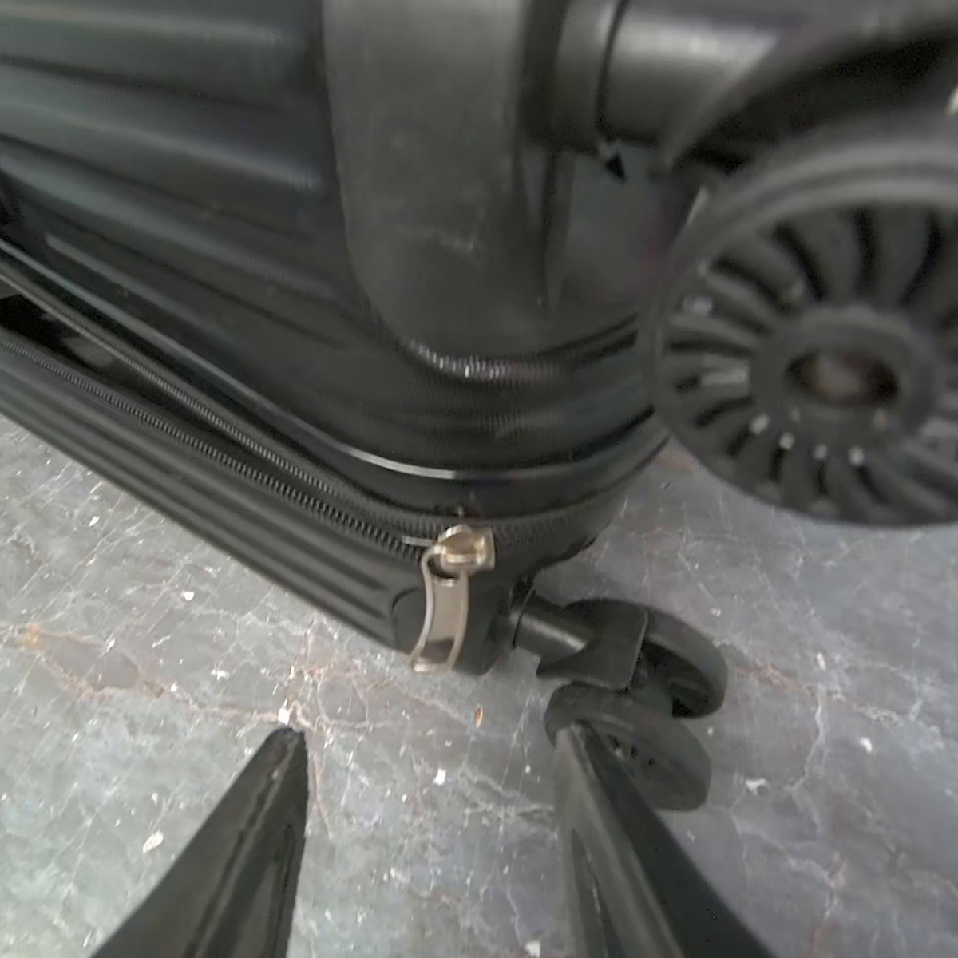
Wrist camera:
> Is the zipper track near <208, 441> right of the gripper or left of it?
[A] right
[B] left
[B]
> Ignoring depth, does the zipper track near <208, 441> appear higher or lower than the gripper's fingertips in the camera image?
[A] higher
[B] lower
[A]
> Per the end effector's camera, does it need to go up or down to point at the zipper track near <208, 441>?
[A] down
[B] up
[B]
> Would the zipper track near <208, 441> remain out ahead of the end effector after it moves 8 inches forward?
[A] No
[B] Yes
[A]
